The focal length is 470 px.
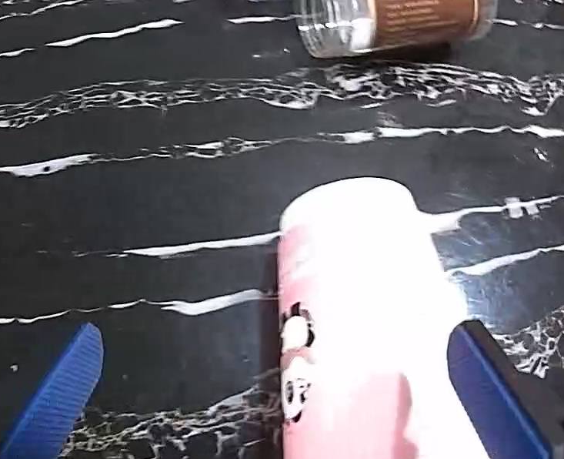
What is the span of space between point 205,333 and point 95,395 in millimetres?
61

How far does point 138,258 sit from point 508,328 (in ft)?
0.636

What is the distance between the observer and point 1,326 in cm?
20.7

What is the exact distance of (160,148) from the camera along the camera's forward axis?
9.93 inches

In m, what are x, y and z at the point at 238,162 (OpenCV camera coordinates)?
(-0.023, -0.036, 0.252)

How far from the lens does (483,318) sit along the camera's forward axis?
0.745ft

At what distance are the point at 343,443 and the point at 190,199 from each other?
149 mm

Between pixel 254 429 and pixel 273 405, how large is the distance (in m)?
0.014

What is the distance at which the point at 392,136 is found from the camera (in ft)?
0.871

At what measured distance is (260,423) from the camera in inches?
7.97

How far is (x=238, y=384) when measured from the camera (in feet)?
0.684

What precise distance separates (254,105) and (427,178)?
10.8cm

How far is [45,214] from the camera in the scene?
23.2 cm

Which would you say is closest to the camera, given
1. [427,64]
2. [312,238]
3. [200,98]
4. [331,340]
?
[331,340]

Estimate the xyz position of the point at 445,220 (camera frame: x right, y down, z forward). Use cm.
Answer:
(8.9, -0.4, 24.7)

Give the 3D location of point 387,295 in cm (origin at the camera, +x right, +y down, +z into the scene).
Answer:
(3.6, 2.3, 15.8)

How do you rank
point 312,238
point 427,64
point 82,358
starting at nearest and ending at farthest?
point 82,358 → point 312,238 → point 427,64

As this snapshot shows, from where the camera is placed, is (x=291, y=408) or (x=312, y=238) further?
(x=312, y=238)

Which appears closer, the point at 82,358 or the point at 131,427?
the point at 82,358

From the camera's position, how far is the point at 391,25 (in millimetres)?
247

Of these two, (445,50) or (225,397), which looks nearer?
(225,397)

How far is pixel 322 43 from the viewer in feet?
0.849

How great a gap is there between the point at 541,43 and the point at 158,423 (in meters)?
0.366
